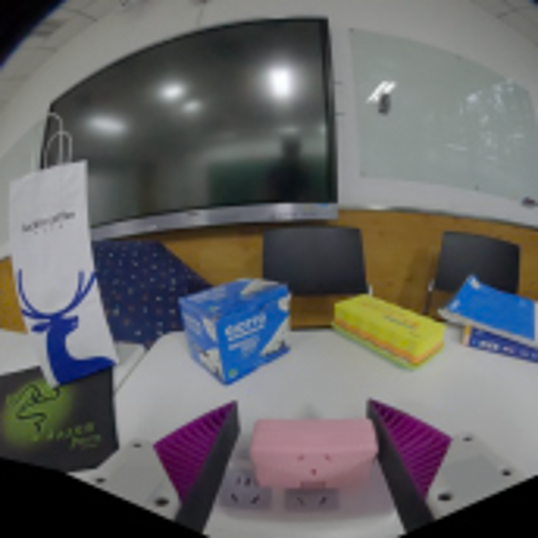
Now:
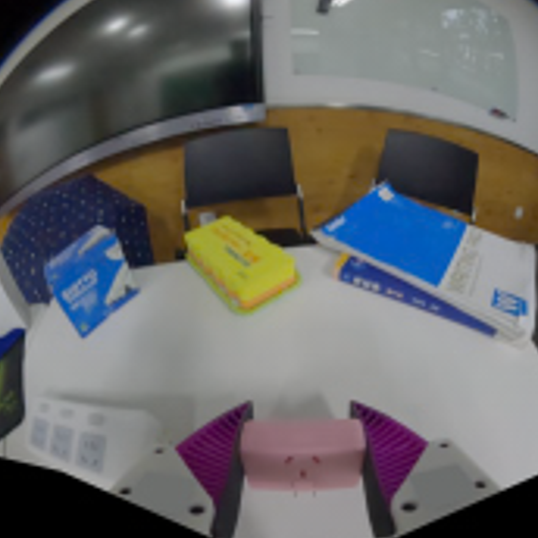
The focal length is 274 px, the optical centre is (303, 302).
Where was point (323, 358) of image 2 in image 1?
[482, 394]
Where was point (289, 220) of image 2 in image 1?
hidden
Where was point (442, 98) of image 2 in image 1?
[483, 195]
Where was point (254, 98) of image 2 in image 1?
[329, 196]
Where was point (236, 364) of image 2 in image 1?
[423, 403]
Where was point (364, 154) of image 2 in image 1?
[419, 257]
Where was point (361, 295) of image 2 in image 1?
[486, 355]
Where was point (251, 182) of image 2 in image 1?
[327, 279]
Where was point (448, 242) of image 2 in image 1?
[527, 315]
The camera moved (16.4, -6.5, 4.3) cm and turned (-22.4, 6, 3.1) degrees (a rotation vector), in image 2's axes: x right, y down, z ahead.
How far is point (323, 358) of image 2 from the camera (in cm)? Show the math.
Match in image 1: (482, 394)
Lens distortion: too large to triangulate
Depth ≈ 25.3 cm
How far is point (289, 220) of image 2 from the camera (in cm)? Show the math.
Match in image 1: hidden, so can't triangulate
Depth ≈ 140.6 cm
